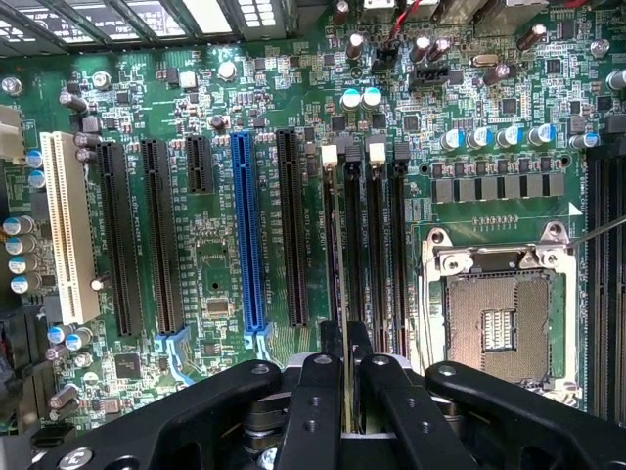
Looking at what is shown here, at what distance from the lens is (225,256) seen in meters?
0.185

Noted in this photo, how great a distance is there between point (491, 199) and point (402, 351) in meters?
0.083

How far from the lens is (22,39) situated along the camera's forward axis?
0.530 ft

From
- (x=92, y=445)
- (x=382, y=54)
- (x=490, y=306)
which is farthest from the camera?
(x=490, y=306)

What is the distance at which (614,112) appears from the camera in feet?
0.581

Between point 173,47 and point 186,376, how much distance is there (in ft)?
0.496

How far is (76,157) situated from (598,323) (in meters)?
0.257

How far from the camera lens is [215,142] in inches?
7.07

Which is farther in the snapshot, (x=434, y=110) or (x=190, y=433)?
(x=434, y=110)

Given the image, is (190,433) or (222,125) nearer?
(190,433)

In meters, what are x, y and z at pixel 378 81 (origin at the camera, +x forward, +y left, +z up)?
(0.177, -0.030, 0.073)

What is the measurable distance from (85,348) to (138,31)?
150 millimetres

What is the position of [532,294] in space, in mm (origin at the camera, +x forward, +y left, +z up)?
(184, -106, -26)

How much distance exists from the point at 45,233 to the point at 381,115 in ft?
0.555

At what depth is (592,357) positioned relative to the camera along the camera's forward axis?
187mm

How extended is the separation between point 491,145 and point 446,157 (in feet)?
0.071

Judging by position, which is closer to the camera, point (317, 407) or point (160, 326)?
point (317, 407)

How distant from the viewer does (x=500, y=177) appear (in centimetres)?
17.6

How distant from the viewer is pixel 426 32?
173 millimetres

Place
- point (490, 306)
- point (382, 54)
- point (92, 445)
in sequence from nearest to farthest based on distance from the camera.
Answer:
point (92, 445) → point (382, 54) → point (490, 306)

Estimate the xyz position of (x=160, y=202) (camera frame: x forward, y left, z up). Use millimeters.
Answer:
(175, 69, 17)

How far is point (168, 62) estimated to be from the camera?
17.6 centimetres

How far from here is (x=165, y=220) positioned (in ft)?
0.586
